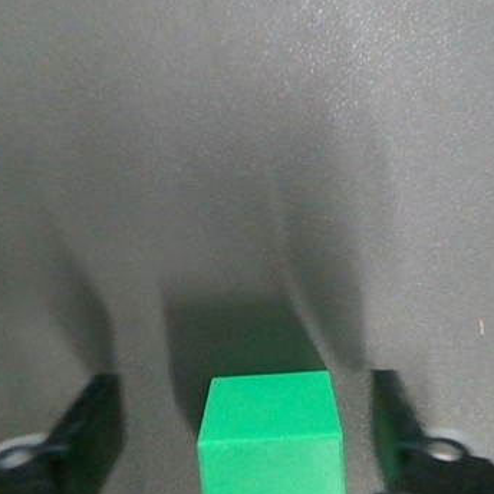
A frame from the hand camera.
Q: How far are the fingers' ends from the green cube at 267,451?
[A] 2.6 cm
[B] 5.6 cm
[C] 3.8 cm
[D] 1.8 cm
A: [C]
